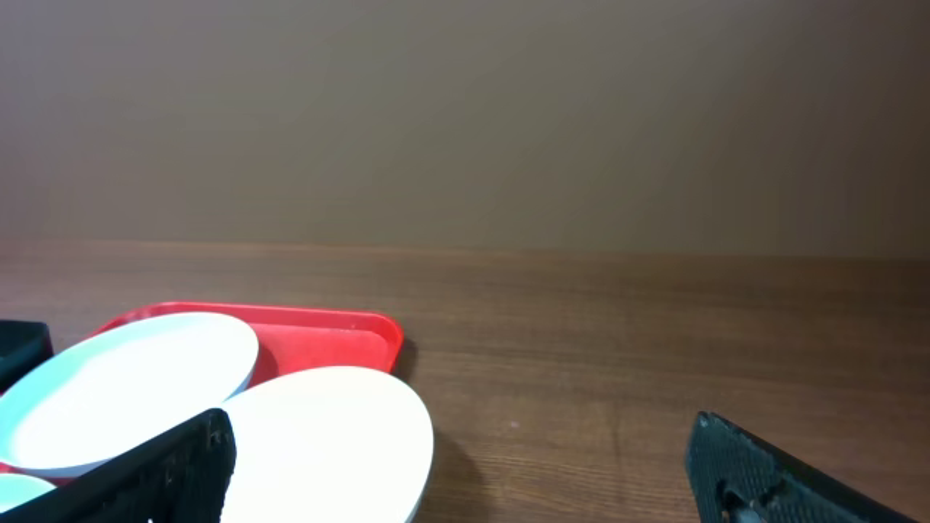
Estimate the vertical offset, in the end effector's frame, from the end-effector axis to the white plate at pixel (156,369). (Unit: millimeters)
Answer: Down 186 mm.
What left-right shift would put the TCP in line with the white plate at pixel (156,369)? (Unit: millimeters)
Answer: Left 268 mm.
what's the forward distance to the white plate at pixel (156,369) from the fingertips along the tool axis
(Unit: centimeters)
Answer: 25.8 cm.
